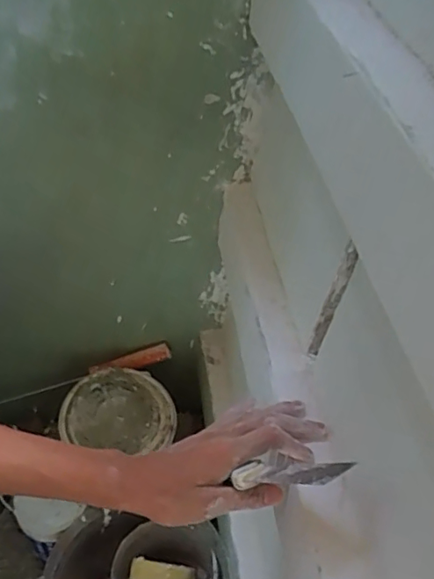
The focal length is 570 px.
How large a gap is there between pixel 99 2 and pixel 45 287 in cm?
39.0

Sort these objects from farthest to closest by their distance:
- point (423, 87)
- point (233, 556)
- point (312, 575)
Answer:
point (233, 556)
point (312, 575)
point (423, 87)

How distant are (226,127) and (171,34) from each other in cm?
12.2

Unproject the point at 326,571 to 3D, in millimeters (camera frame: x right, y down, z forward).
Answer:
(78, 203, 397)

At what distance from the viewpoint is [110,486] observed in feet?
1.428

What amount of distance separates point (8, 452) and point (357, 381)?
11.85 inches

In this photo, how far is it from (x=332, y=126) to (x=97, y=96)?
34.2cm

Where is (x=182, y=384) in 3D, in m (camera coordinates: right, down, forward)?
(-0.061, 0.165, 0.955)

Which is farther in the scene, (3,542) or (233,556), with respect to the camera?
(3,542)

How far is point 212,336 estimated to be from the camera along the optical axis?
92.6 cm

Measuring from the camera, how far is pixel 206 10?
0.581 m

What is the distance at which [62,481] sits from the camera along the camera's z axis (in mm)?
428

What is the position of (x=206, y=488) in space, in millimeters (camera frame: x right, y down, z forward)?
(-8, 156, 432)

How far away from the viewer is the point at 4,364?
2.971 ft

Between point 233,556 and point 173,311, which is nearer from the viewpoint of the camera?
point 233,556

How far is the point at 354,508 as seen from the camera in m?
0.425

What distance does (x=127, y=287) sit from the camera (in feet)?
2.702

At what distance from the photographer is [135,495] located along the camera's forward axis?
1.421ft

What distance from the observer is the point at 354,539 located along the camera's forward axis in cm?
40.2

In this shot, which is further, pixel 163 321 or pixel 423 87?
pixel 163 321

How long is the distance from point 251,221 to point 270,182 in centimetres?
6.5

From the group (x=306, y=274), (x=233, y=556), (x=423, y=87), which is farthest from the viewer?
(x=306, y=274)

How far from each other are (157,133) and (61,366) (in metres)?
0.450
